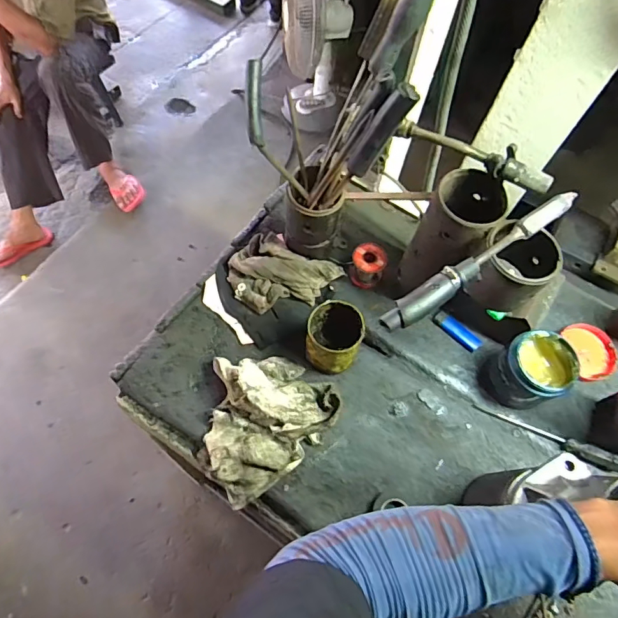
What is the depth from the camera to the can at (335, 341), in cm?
65.4
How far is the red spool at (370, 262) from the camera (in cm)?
74.3
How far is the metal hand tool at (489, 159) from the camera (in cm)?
56.6
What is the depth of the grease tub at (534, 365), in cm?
65.5
